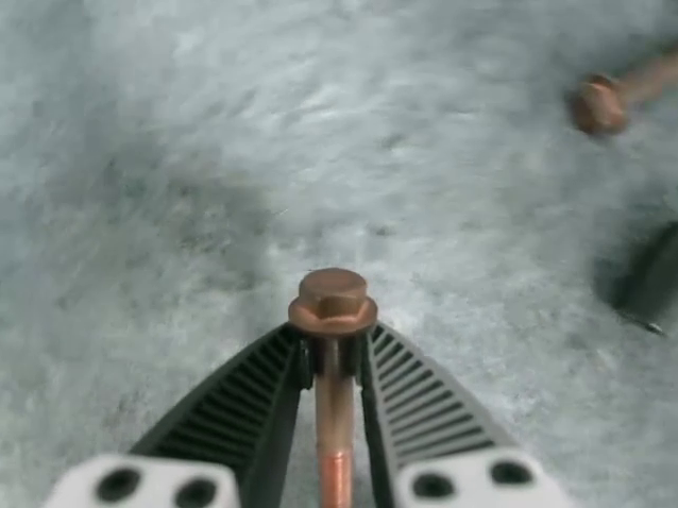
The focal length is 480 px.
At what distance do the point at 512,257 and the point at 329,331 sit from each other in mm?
85

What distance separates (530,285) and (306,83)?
0.108 meters

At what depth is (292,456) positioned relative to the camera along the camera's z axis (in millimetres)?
183

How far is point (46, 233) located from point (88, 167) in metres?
0.031

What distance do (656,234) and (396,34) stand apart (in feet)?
0.371

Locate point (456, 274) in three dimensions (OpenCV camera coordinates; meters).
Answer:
(0.042, 0.007, 0.172)

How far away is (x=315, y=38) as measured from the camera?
172mm

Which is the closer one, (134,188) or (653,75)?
(653,75)

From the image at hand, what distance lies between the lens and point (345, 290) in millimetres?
118

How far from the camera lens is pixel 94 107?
0.597 ft

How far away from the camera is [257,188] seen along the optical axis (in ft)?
0.581

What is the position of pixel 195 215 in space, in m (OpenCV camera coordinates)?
(-0.054, -0.015, 0.180)

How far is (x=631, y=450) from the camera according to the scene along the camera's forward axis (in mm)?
169

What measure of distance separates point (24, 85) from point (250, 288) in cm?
11.7

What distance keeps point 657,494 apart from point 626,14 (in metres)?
0.168

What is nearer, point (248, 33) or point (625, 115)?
point (625, 115)

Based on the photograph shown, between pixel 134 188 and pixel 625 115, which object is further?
pixel 134 188

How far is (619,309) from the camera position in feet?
0.544

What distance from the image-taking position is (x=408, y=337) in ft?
0.574

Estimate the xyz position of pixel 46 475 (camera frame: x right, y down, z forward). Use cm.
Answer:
(-11.7, 8.9, 19.2)

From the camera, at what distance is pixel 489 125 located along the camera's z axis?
169 millimetres
